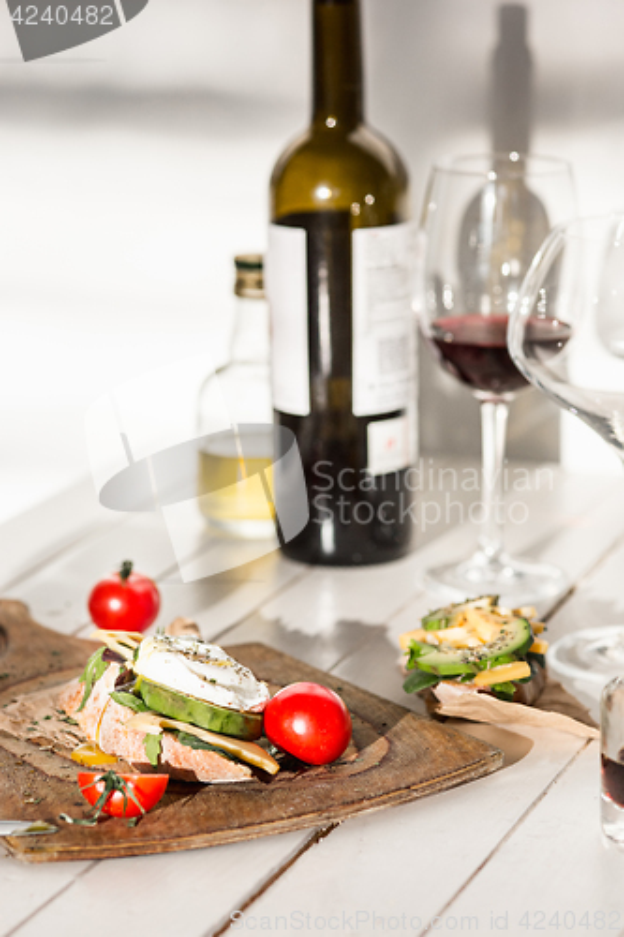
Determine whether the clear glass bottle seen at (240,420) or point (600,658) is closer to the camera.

Point (600,658).

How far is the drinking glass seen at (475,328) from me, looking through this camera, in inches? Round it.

39 in.

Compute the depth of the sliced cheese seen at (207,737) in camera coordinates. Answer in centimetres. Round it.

75 cm.

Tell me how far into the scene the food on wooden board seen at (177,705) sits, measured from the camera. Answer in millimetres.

759 mm.

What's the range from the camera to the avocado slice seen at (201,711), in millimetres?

758 mm.

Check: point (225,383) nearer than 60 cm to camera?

Nope.

